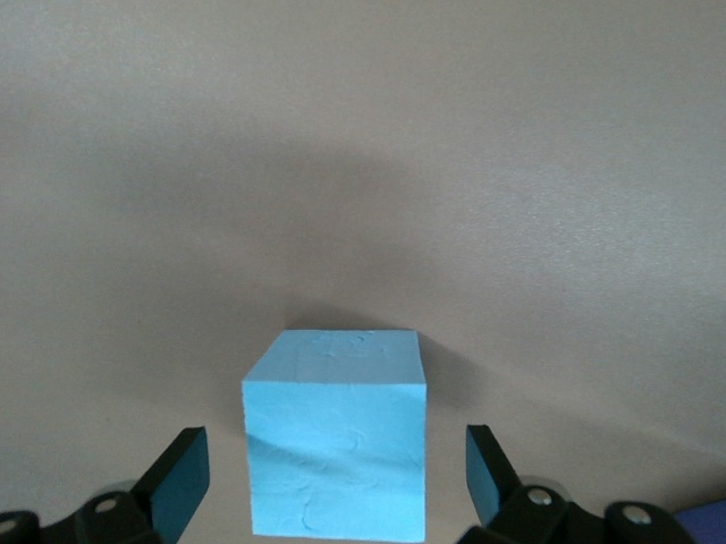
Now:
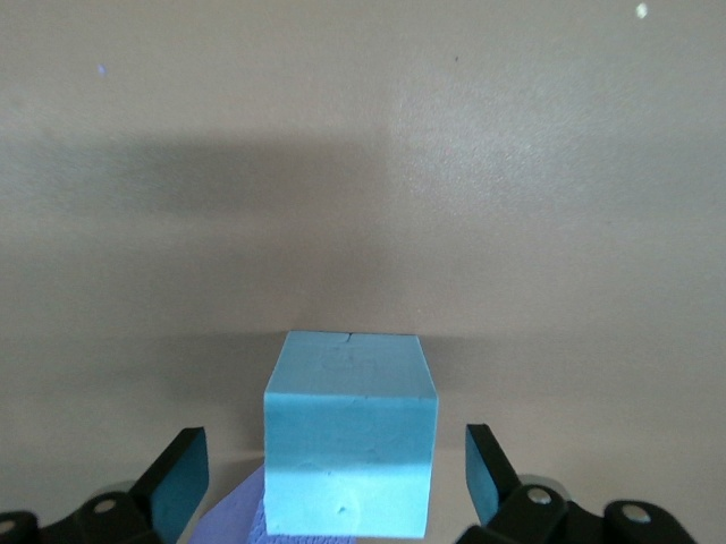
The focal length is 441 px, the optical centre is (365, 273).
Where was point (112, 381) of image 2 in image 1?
[686, 341]
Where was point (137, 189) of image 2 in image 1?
out of view
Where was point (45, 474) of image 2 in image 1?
[549, 410]
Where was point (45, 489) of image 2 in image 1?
[537, 425]
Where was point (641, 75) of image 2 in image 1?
out of view
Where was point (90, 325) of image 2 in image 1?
[704, 276]
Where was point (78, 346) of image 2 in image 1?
[677, 292]
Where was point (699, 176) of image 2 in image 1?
out of view
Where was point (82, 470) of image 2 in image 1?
[587, 420]
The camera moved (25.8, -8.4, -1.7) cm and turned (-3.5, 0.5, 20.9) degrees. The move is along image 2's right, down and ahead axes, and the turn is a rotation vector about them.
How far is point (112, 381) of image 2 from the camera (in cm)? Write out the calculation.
In image 1: (686, 341)
Lens distortion: small
Corrected for the turn = (686, 341) rotated by (3.5, -0.5, -20.9) degrees = (679, 197)
Parallax in x = 679 - 112 = 567 px
Pixels from centre = 679 - 365 = 314 px
Depth = (focal length * move right - pixels from centre * move ahead) / parallax = (441 * 25.8 - 314 * (-1.7)) / 567 = (11377.8 - (-533.8)) / 567 = 11911.6 / 567 = 21.0 cm
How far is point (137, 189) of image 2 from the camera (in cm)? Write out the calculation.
In image 1: out of view, so can't triangulate
Estimated depth: about 18.6 cm
